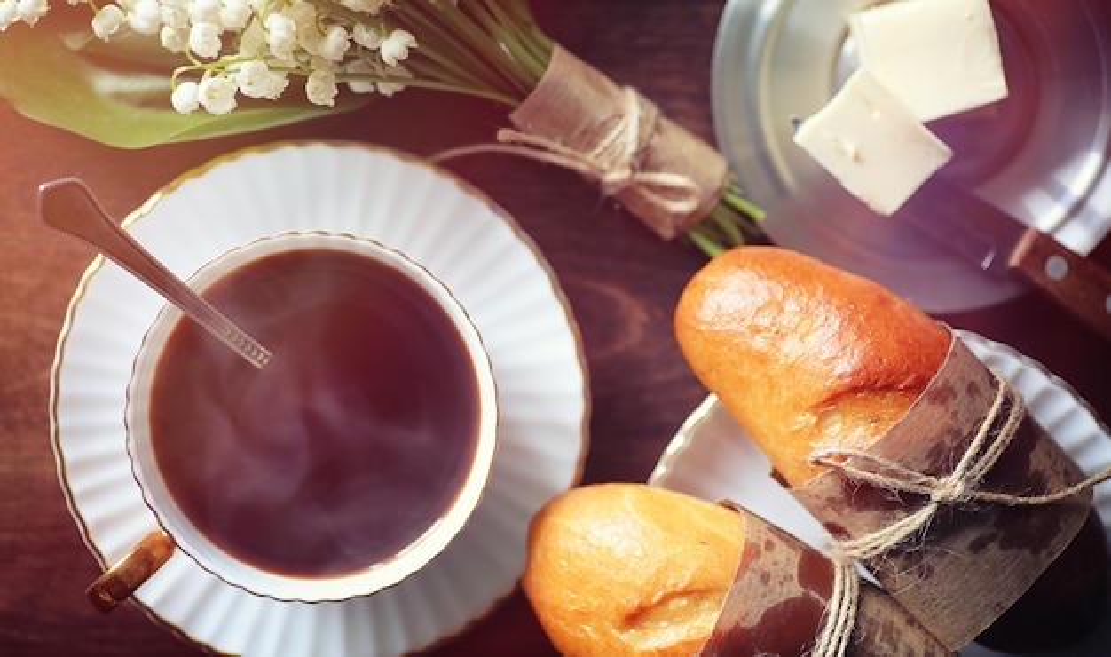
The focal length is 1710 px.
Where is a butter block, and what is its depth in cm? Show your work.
Pixel: (872, 144)
Edges: (822, 109), (923, 182)
Apparent span = √((923 - 822)² + (182 - 109)²) = 125 px
Real span ≈ 3.5 cm
Depth = focal length × real span / apparent span = 1710 × 3.5 / 125 = 47.9 cm
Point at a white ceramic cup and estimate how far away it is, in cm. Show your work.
Pixel: (283, 577)
Edges: (133, 471), (496, 403)
Apparent span = √((496 - 133)² + (471 - 403)²) = 369 px
Real span ≈ 9.5 cm
Depth = focal length × real span / apparent span = 1710 × 9.5 / 369 = 44.0 cm
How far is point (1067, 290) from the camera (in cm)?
48.8
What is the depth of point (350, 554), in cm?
45.7
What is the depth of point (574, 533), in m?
0.448
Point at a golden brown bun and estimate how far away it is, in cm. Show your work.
Pixel: (806, 350)
Edges: (678, 304), (920, 393)
Apparent span = √((920 - 678)² + (393 - 304)²) = 258 px
Real span ≈ 6.7 cm
Depth = focal length × real span / apparent span = 1710 × 6.7 / 258 = 44.4 cm
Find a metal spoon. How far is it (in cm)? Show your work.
Pixel: (137, 260)
Edges: (41, 185), (267, 363)
Apparent span = √((267 - 41)² + (363 - 185)²) = 288 px
Real span ≈ 7.0 cm
Depth = focal length × real span / apparent span = 1710 × 7.0 / 288 = 41.6 cm
